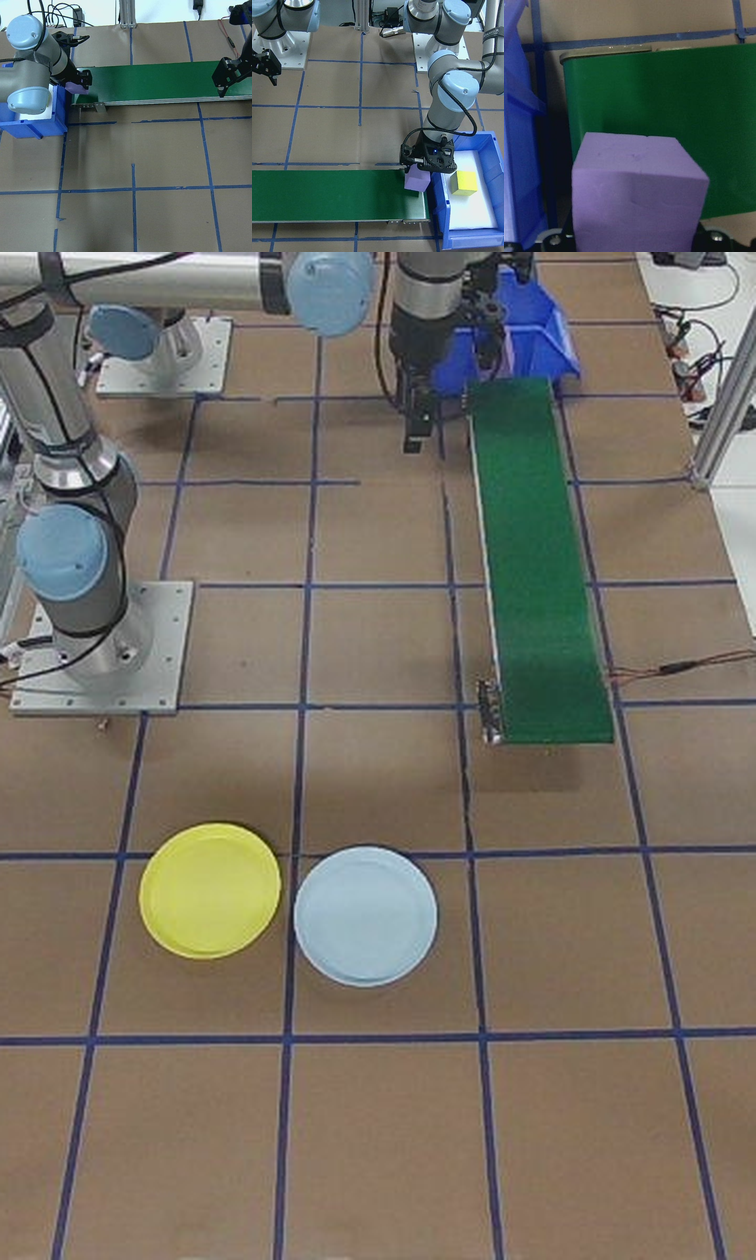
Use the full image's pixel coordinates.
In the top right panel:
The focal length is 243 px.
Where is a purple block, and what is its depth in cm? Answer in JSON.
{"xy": [636, 194], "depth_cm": 10.6}
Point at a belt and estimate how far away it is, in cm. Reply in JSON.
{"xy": [675, 105], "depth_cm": 21.1}
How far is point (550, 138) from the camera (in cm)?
26.9
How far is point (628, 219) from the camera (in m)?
0.11
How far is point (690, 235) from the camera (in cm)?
11.1
